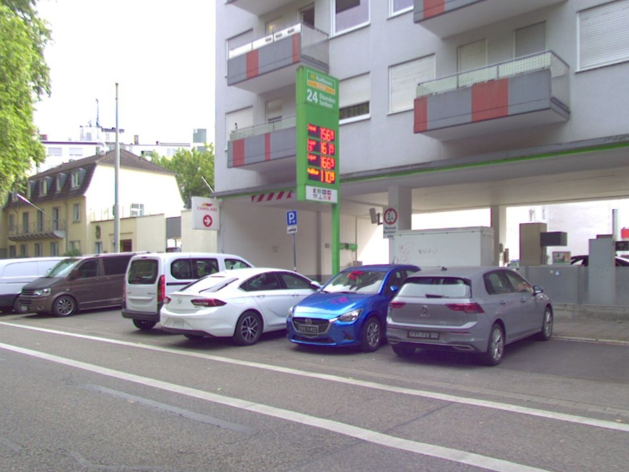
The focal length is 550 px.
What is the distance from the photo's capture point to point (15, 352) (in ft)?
33.0

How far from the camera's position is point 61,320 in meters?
17.0

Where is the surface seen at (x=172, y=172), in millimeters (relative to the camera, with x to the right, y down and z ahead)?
(-16553, -7196, 64593)

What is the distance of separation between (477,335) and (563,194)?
14.0 m

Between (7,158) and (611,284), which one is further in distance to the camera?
(7,158)

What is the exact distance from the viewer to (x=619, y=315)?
12.4m

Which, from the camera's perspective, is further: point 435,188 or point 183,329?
point 435,188

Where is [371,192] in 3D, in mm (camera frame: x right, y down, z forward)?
(1934, -1427, 18835)

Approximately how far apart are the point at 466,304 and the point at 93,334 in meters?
9.41

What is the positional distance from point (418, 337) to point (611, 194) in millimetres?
15044

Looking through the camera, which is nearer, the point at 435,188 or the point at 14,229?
the point at 435,188

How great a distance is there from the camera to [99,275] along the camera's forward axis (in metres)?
18.3

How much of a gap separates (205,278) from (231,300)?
1470 millimetres

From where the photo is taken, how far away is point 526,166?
14.2m

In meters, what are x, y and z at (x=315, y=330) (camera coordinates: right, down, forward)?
(0.01, 1.58, 9.47)

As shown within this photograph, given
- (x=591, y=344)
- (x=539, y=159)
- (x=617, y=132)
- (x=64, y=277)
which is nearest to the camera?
(x=591, y=344)

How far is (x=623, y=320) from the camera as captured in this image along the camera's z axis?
12.3 meters

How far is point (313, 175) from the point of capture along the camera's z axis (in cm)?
1412

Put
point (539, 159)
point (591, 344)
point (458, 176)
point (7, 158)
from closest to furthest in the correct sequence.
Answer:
point (591, 344) < point (539, 159) < point (458, 176) < point (7, 158)

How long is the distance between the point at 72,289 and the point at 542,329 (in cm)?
1398

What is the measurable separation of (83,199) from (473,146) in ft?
137

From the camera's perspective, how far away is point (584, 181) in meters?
16.8

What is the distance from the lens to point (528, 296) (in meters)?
9.54
